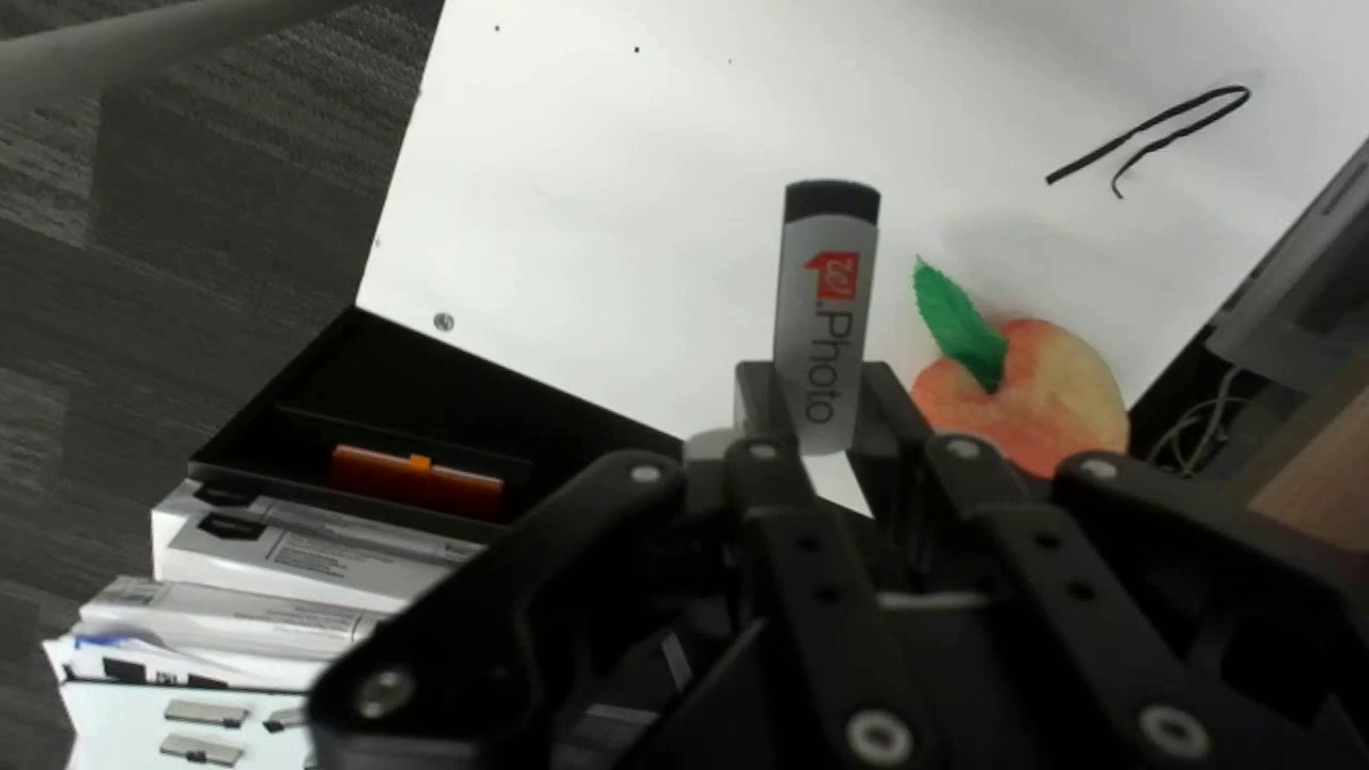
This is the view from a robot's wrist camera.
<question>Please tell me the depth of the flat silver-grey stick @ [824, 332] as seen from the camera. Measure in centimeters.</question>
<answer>Roughly 15.9 cm.</answer>
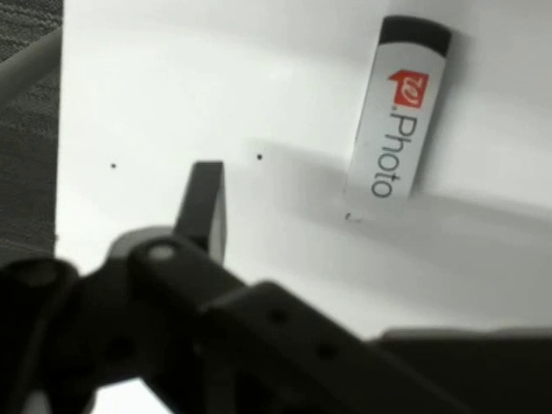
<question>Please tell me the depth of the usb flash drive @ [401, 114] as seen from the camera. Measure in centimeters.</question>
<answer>Roughly 17.8 cm.</answer>
